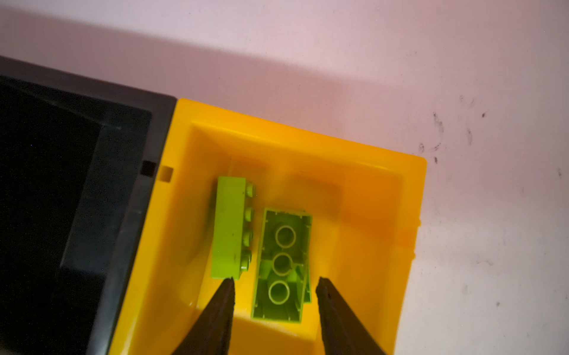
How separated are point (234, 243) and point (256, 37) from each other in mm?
168

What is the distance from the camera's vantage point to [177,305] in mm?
131

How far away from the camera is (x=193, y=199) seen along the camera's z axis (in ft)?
0.380

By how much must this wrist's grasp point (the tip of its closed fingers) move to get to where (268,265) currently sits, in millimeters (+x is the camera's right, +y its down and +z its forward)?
(-6, 3, 36)

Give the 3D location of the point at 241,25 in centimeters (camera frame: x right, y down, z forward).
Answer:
(-3.2, -13.1, 18.4)

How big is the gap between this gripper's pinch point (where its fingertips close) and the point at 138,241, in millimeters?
71

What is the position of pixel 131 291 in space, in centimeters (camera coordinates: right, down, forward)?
(-6.8, 5.0, 9.3)

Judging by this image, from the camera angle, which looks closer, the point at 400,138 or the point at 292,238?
the point at 292,238

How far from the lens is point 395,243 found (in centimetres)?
8.8

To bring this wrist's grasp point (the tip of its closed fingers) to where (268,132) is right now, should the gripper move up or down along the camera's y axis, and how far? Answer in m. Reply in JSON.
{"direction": "up", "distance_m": 0.070}

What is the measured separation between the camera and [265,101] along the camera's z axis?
0.578 ft

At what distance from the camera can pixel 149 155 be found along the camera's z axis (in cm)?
9.6

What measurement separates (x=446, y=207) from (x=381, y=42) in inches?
5.69

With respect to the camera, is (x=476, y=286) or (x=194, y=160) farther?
(x=476, y=286)

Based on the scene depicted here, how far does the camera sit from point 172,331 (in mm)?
133

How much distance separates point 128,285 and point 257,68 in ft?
0.562

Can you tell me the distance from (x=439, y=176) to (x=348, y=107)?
0.303ft

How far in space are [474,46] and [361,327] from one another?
0.793ft

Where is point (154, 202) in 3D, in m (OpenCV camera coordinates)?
(-0.058, 0.011, 0.095)

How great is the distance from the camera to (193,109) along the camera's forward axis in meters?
0.094

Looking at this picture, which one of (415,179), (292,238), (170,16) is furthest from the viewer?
(170,16)

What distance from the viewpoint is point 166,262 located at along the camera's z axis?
104 millimetres

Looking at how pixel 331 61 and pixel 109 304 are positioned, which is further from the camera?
pixel 331 61

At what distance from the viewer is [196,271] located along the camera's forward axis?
0.143m

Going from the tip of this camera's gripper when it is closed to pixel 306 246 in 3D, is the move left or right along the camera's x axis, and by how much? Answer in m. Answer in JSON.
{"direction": "right", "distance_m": 0.019}

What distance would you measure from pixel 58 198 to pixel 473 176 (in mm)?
338

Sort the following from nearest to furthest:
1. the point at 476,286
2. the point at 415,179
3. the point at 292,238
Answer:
the point at 415,179 < the point at 292,238 < the point at 476,286
